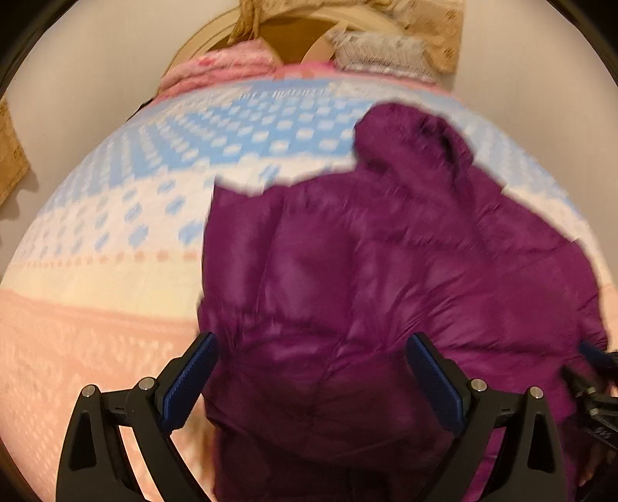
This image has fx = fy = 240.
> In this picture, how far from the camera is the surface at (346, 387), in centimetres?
12.2 centimetres
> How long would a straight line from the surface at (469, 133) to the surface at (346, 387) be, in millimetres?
620 millimetres
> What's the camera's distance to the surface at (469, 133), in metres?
0.428 metres
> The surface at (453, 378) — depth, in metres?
0.069 metres
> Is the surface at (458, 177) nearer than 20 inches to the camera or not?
Yes
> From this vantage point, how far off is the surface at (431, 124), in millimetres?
314 millimetres
